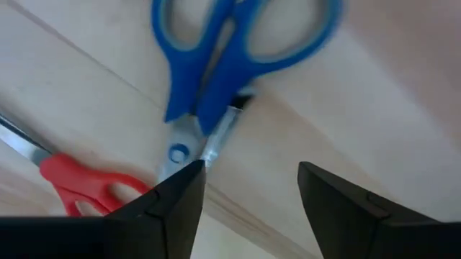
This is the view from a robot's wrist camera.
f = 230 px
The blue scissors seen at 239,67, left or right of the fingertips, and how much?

7 mm to the left

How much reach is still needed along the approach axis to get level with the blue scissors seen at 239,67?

14 mm

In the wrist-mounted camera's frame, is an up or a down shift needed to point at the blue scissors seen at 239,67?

Up

